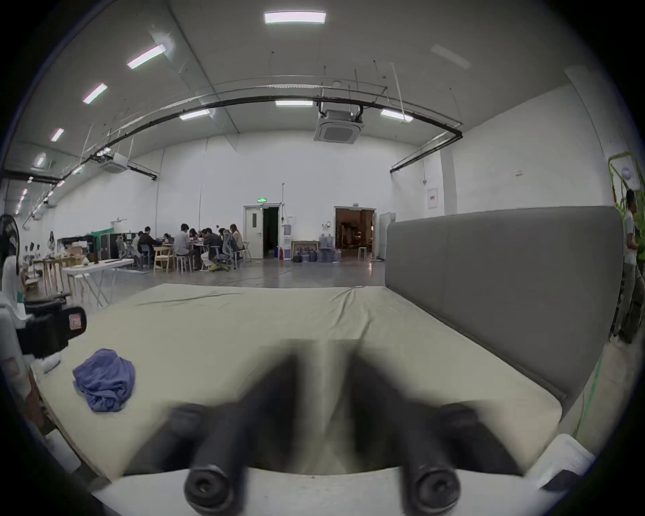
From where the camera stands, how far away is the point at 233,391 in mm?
387

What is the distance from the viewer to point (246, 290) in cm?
133.2

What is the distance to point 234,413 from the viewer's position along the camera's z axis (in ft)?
1.032

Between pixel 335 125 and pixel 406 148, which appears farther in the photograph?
pixel 406 148

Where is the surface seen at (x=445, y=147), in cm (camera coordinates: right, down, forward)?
(511.3, -458.8, 600.2)

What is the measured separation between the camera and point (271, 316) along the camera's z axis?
0.905m

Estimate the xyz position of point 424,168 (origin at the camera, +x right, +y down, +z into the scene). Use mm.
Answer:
(4615, -4088, 7260)

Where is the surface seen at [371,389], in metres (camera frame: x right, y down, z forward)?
(0.130, 0.345, 0.415)

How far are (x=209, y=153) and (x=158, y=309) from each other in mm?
8151

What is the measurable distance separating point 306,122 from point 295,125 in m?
0.496

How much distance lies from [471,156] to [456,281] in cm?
748.7

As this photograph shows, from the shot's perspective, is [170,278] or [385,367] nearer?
[385,367]

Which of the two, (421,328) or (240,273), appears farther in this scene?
(240,273)

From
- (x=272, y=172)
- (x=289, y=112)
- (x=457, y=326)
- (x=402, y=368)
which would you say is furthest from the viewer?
(x=272, y=172)

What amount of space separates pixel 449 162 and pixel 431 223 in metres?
7.985

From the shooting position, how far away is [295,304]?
1.089 m

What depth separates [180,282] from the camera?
3.333 m

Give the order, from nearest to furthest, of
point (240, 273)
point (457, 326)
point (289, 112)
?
point (457, 326) → point (240, 273) → point (289, 112)

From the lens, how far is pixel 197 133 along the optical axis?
224.38 inches

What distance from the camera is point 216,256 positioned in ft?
14.491

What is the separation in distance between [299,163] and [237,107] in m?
3.202

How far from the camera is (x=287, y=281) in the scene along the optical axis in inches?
154.31

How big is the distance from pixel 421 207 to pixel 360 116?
564.8cm
